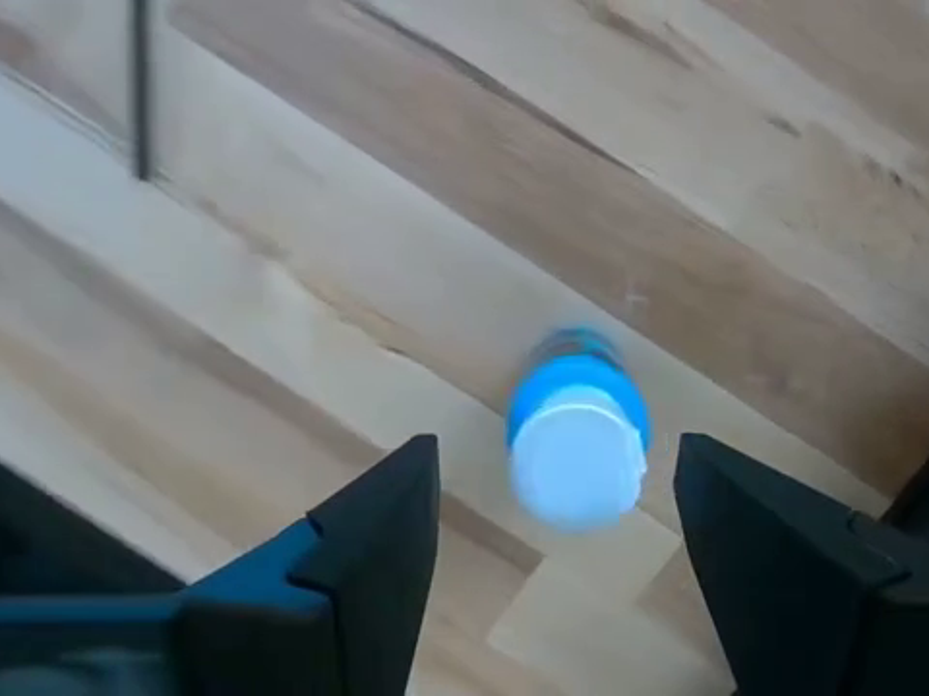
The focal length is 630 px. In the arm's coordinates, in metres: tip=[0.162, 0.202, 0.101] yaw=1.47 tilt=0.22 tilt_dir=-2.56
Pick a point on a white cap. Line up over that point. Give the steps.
White cap: at (579, 453)
Where the gripper would land: (572, 429)
Offset right in the picture ~ 0.001 m
Offset up in the picture ~ -0.004 m
Picture right, in the arm's axes = (cos(yaw), sin(yaw)) = (cos(1.47), sin(1.47)) = (0.101, 0.995)
Picture up, in the arm's axes = (-sin(yaw), cos(yaw)) = (-0.995, 0.101)
Move = offset right * picture right + offset up * picture up = 0.001 * (0.101, 0.995) + (-0.004) * (-0.995, 0.101) = (0.004, 0.001) m
Goal = tip + move = (0.162, 0.202) + (0.004, 0.001) = (0.166, 0.203) m
Length of the move = sqrt(0.004**2 + 0.001**2) = 0.004 m
Lined up to begin with (within 0.02 m)? 0.004 < 0.02, so yes
